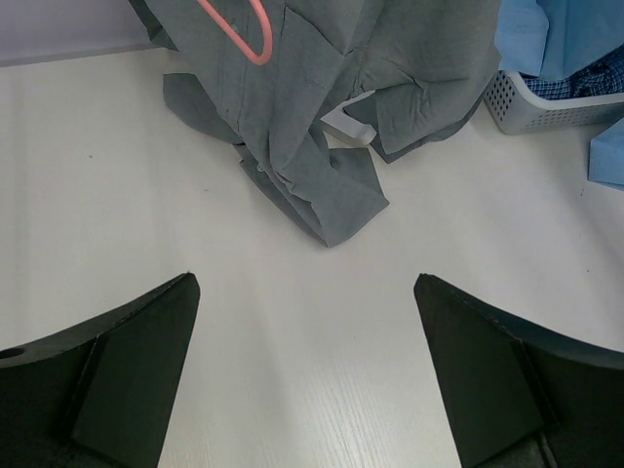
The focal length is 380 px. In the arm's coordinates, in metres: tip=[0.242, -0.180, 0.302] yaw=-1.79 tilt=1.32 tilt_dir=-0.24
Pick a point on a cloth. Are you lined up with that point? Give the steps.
Cloth: pixel (427, 56)
Spot straight below the gripper: (283, 371)
Offset right in the image ≈ 0.107 m
Offset up in the image ≈ 0.240 m
Image right, in the arm's axes = (cos(yaw), sin(yaw)) = (cos(-1.79), sin(-1.79)) = (-0.217, -0.976)
Image up, in the arm's axes = (-sin(yaw), cos(yaw)) = (0.976, -0.217)
Move = offset right × image right + offset up × image up = 0.107 × (-0.217, -0.976) + 0.240 × (0.976, -0.217) = (0.211, -0.157) m
Goal = tip + move = (0.242, -0.180) + (0.211, -0.157) = (0.453, -0.337) m
Distance to move = √(0.211² + (-0.157)²) = 0.263 m
Lined up (within 0.02 m)? 0.263 ≥ 0.02, so no
